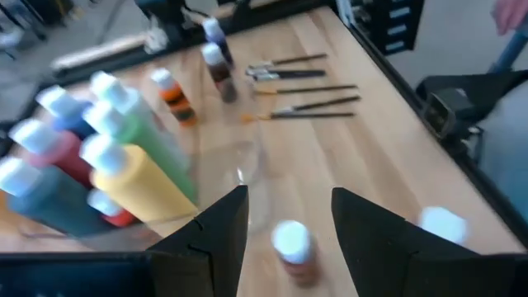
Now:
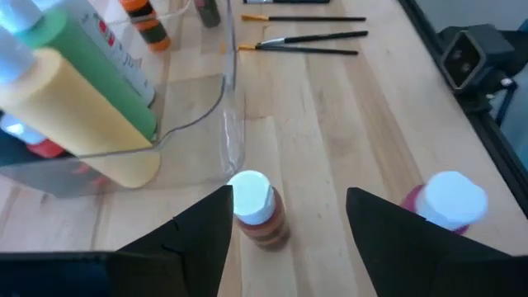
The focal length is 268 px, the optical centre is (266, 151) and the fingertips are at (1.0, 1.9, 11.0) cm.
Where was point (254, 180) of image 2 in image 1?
[294, 228]
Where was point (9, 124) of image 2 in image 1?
[98, 201]
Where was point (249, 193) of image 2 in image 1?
[289, 237]
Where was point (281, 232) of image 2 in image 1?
[316, 271]
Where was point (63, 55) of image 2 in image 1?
[143, 149]
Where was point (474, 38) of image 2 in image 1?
[442, 100]
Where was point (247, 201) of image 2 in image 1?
[287, 243]
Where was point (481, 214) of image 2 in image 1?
[463, 238]
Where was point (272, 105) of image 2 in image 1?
[291, 165]
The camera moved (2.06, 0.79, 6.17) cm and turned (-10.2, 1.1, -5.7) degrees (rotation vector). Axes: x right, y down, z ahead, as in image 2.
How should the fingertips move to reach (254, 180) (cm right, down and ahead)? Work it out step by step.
Match in image 1: (294, 228)
Lens distortion: small
Without the rotation = (294, 228) rotated by (10.2, -1.1, 5.7) degrees = (283, 180)
Shift in x = 283 - 254 = 29 px
Pixels from centre = 283 - 266 = 17 px
Depth = (focal length · move right - pixels from centre · move ahead) / shift = (268 · 2.06 - 17 · 6.17) / 29 = (552.08 - 104.89) / 29 = 447.19 / 29 = 15.4 cm
Right of the camera = (x - centre x) · depth / focal length = (254 - 266) · 15.4 / 268 = -0.7 cm
Down from the camera = (y - centre y) · depth / focal length = (180 - 151) · 15.4 / 268 = 1.7 cm
Offset = (right, down, depth) - fingertips = (-0.7, 1.7, 15.4) - (1.0, 1.9, 11.0) = (-1.7, -0.2, 4.4) cm
Is that point where the fingertips would close? no
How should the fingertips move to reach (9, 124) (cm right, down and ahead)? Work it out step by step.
Match in image 1: (98, 201)
Lens distortion: small
Without the rotation = (98, 201) rotated by (10.2, -1.1, 5.7) degrees = (91, 136)
Shift in x = 91 - 9 = 82 px
Pixels from centre = 91 - 266 = -175 px
Depth = (focal length · move right - pixels from centre · move ahead) / shift = (268 · 2.06 - (-175) · 6.17) / 82 = (552.08 - (-1079.75)) / 82 = 1631.83 / 82 = 19.9 cm
Right of the camera ≈ -19.3 cm
Down from the camera ≈ -2.0 cm
Offset = (right, down, depth) - fingertips = (-19.3, -2.0, 19.9) - (1.0, 1.9, 11.0) = (-20.3, -3.9, 8.9) cm
Is that point where the fingertips would close? no
